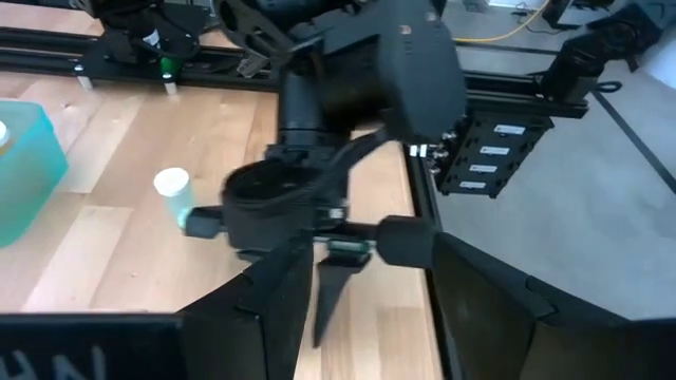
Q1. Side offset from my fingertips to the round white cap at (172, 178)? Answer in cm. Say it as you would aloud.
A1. fifteen centimetres left

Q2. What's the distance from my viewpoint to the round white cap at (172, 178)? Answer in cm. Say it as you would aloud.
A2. twenty-nine centimetres

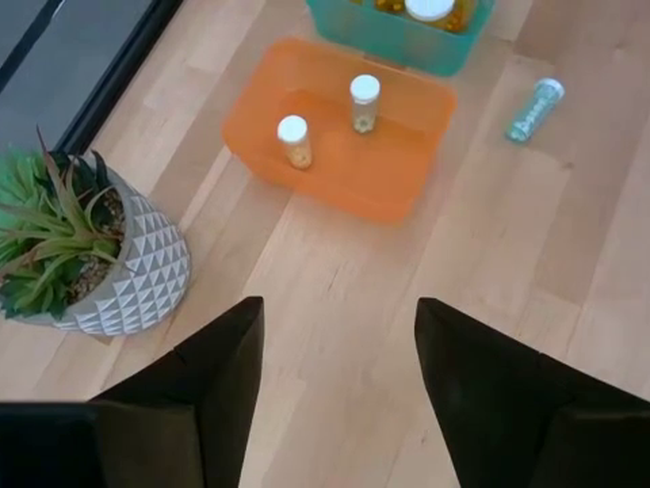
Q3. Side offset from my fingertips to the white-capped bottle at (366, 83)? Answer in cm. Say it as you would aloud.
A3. five centimetres right

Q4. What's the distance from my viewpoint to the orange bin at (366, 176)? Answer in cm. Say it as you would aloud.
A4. forty-four centimetres

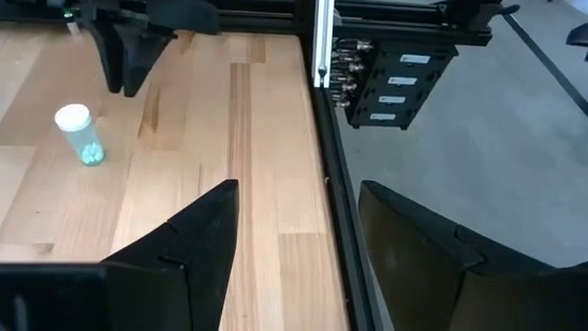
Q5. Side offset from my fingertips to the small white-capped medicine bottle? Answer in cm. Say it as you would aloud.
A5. eighteen centimetres left

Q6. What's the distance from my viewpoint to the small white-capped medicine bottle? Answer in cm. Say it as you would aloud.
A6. twenty-nine centimetres

